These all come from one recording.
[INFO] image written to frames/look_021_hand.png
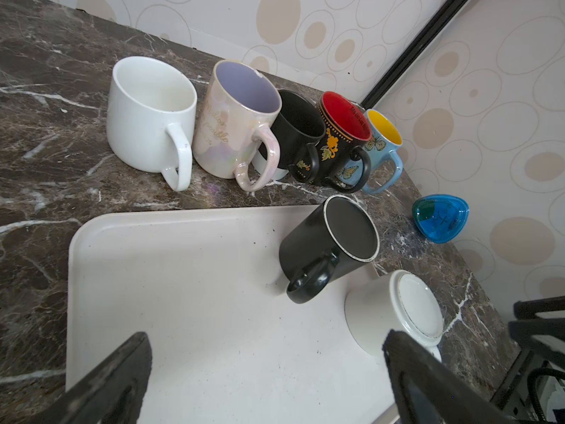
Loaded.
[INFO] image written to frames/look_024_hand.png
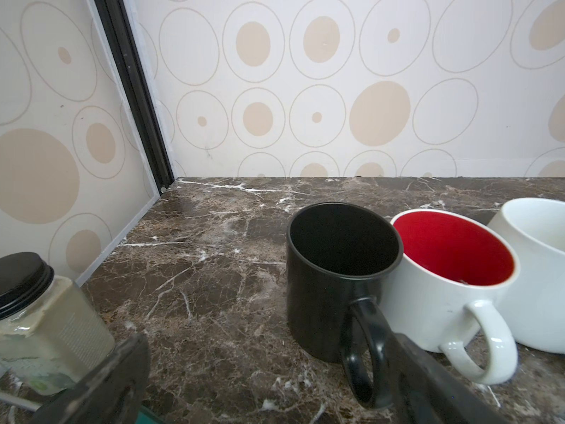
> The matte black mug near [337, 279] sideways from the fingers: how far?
Approximately 1.7 inches right.
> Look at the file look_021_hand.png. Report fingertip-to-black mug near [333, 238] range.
The fingertips are 6.4 inches from the black mug near [333, 238].
